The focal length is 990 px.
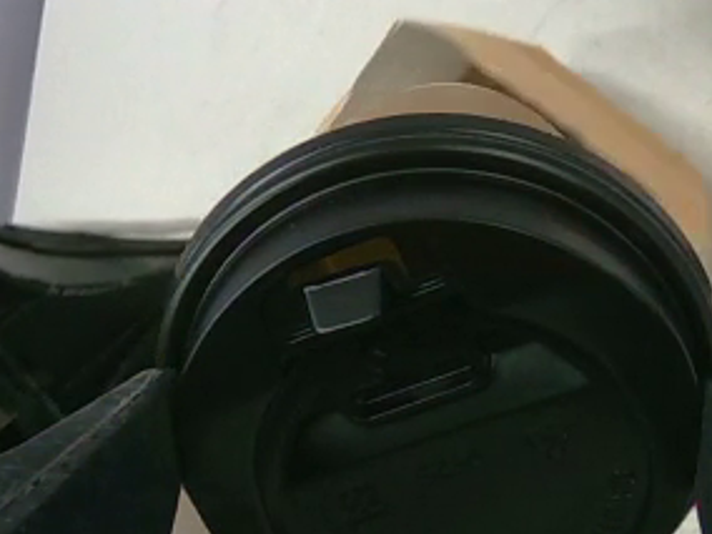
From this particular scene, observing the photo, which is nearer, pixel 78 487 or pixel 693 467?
pixel 78 487

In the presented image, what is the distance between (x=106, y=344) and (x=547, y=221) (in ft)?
0.581

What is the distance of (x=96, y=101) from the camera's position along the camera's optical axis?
2.562 ft

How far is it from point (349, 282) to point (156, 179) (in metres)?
0.630

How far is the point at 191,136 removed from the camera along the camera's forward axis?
0.722m

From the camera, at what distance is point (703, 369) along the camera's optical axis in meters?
0.135

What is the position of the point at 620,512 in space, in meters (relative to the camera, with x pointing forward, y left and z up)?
(0.145, -0.040, -0.037)

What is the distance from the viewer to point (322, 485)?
149 millimetres

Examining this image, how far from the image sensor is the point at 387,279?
13.1 cm

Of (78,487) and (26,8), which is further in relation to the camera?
(26,8)

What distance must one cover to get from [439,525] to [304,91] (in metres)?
0.540

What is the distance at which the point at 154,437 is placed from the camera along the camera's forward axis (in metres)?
0.131

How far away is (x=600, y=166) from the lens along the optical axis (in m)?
0.137

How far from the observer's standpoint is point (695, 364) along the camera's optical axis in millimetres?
135

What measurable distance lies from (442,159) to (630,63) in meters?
0.436

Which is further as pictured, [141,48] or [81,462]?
[141,48]

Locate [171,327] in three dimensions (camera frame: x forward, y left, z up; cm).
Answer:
(14.3, 2.6, -0.9)

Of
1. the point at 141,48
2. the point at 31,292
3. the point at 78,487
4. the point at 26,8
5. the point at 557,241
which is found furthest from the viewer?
the point at 26,8

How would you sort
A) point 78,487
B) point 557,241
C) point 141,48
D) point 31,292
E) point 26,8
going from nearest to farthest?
point 78,487, point 557,241, point 31,292, point 141,48, point 26,8

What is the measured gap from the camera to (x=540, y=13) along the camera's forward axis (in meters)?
0.568

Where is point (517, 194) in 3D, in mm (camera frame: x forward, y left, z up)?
(132, -22, 10)
